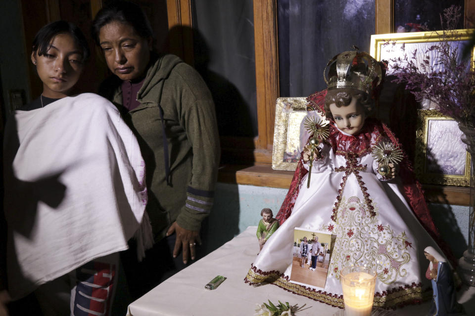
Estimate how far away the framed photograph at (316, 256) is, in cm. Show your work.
Opposite edges: (315, 230), (305, 285)
Actual size ≈ 15.8 cm
Apparent size = sqrt((315 - 305)^2 + (285 - 230)^2) = 56 px
Focal length ≈ 380 px
Depth = focal length * actual size / apparent size = 380 * 15.8 / 56 = 107.2 cm
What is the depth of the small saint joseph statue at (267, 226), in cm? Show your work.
Opposite edges: (269, 208), (260, 250)
Actual size ≈ 13.6 cm
Apparent size = sqrt((269 - 260)^2 + (250 - 208)^2) = 43 px
Depth = focal length * actual size / apparent size = 380 * 13.6 / 43 = 120.2 cm
